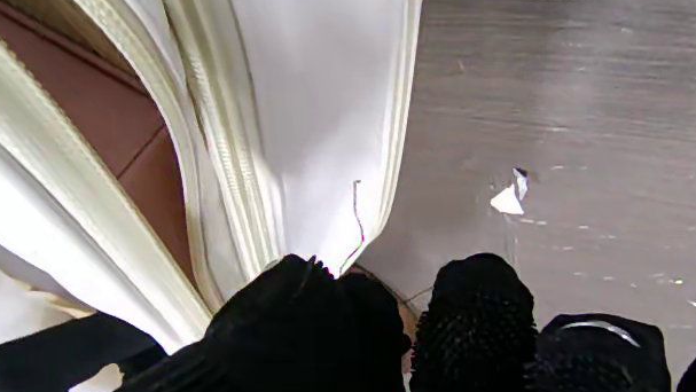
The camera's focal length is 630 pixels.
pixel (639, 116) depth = 173 mm
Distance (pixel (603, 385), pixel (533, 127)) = 126 mm
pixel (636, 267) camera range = 220 mm
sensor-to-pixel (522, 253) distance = 252 mm
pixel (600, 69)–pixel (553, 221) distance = 72 mm
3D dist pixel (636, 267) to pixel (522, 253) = 47 mm
